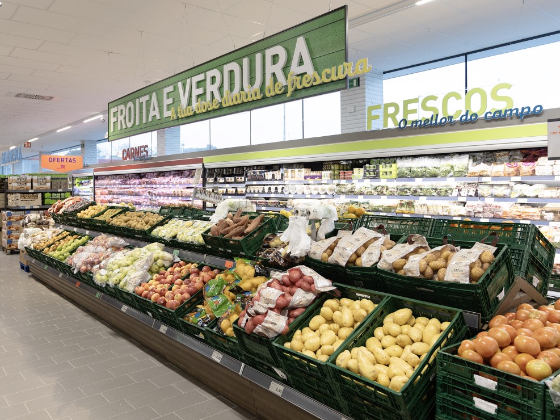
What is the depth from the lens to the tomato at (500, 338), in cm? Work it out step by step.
Edges: (491, 327), (508, 345)
Real size parallel to the image plane ≈ 10.4 cm
Size in pixels = √((508 − 491)² + (345 − 327)²) = 25 px
Focal length ≈ 420 px
Depth = focal length × real size / size in pixels = 420 × 10.4 / 25 = 174.7 cm
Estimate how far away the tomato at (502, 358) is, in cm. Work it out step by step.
Edges: (490, 365), (511, 357)
Real size parallel to the image plane ≈ 9.1 cm
Size in pixels = √((511 − 490)² + (365 − 357)²) = 22 px
Depth = focal length × real size / size in pixels = 420 × 9.1 / 22 = 173.7 cm
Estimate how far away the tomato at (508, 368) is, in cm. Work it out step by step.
Edges: (497, 363), (521, 371)
Real size parallel to the image plane ≈ 9.8 cm
Size in pixels = √((521 − 497)² + (371 − 363)²) = 25 px
Depth = focal length × real size / size in pixels = 420 × 9.8 / 25 = 164.6 cm
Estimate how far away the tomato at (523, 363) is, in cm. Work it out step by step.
Edges: (533, 356), (521, 371)
Real size parallel to the image plane ≈ 7.5 cm
Size in pixels = √((533 − 521)² + (371 − 356)²) = 19 px
Depth = focal length × real size / size in pixels = 420 × 7.5 / 19 = 165.8 cm
